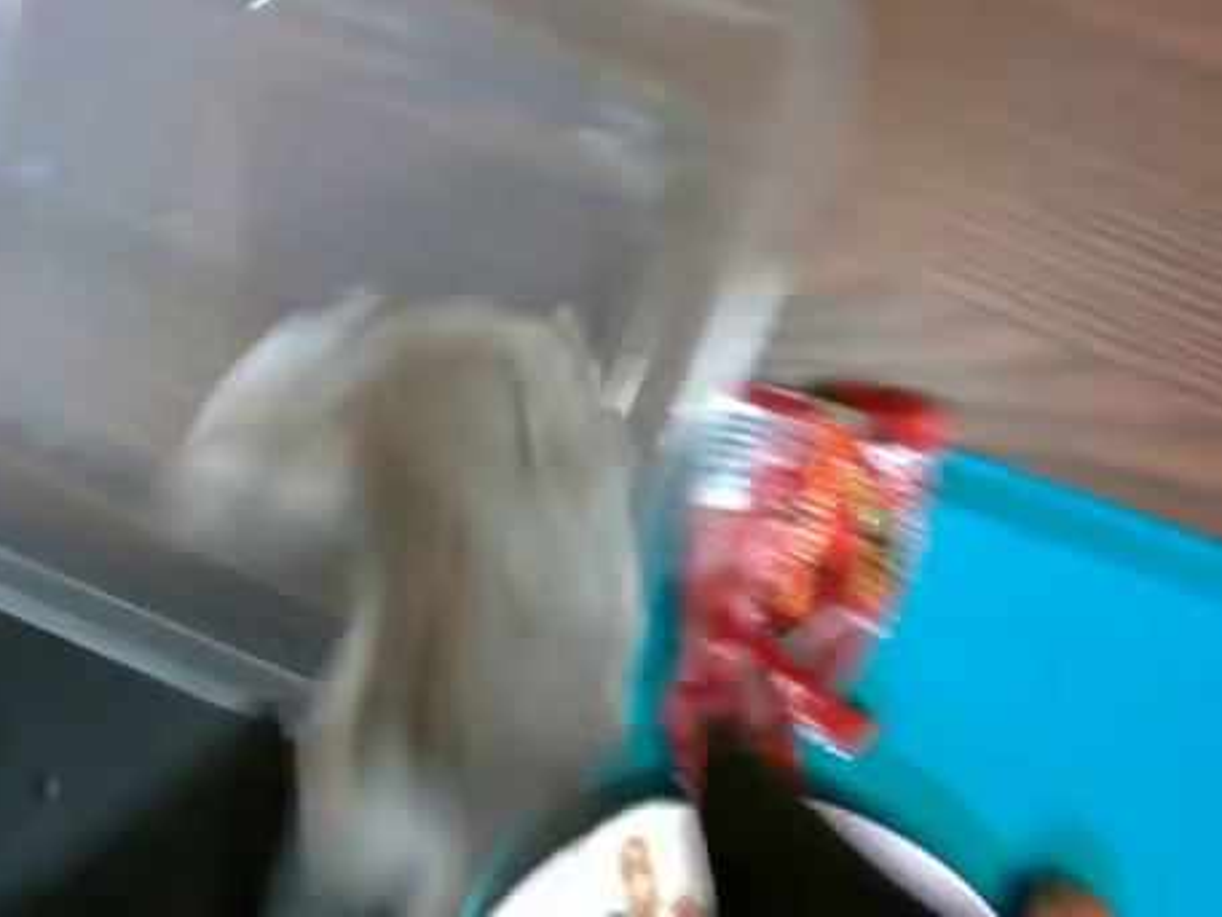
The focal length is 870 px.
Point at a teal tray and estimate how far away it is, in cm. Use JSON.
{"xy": [1102, 687], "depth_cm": 26.9}
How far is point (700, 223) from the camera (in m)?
0.278
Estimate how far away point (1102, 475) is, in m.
0.269
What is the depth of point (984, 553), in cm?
27.0
